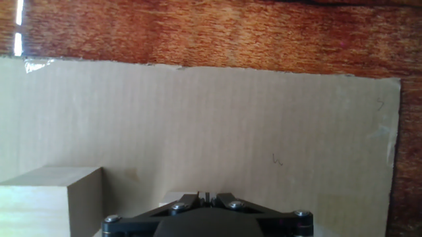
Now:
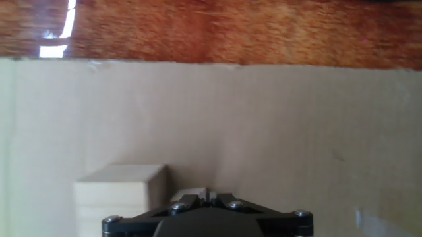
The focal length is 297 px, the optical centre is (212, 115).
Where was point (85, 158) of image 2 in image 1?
[19, 160]
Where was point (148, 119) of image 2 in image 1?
[87, 120]
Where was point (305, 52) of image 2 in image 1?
[248, 55]
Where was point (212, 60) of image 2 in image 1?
[155, 60]
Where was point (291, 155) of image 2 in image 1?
[233, 159]
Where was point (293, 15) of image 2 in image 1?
[237, 17]
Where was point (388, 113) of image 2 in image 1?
[329, 118]
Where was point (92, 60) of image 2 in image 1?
[29, 58]
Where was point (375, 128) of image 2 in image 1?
[317, 134]
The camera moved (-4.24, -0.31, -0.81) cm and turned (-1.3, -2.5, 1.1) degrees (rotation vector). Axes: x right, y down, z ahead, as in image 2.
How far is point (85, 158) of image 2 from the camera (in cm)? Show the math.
In image 1: (19, 160)
Lens distortion: small
Without the rotation = (19, 160) rotated by (1.3, 2.5, -1.1) degrees = (38, 155)
Shift in x = 38 - 85 = -47 px
Pixels from centre = 38 - 212 = -174 px
Depth = (focal length * move right - pixels from centre * move ahead) / shift = (297 * (-4.24) - (-174) * (-0.81)) / (-47) = (-1259.28 - 140.94) / (-47) = -1400.22 / (-47) = 29.8 cm
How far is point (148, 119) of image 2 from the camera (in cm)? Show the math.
In image 1: (87, 120)
Lens distortion: small
Without the rotation = (87, 120) rotated by (1.3, 2.5, -1.1) degrees = (102, 115)
Shift in x = 102 - 148 = -46 px
Pixels from centre = 102 - 212 = -110 px
Depth = (focal length * move right - pixels from centre * move ahead) / shift = (297 * (-4.24) - (-110) * (-0.81)) / (-46) = (-1259.28 - 89.1) / (-46) = -1348.38 / (-46) = 29.3 cm
